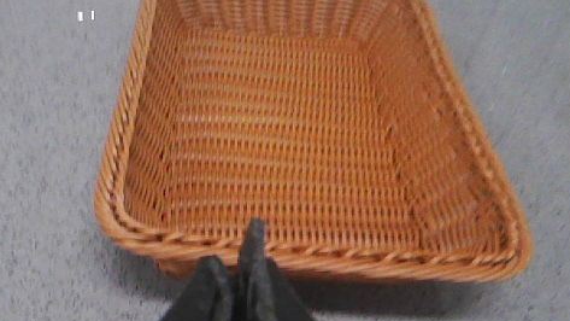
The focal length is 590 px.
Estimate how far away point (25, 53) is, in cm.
50.6
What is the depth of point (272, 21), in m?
0.554
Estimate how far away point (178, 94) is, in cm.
47.4
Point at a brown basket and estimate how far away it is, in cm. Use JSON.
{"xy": [293, 95], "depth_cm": 48.9}
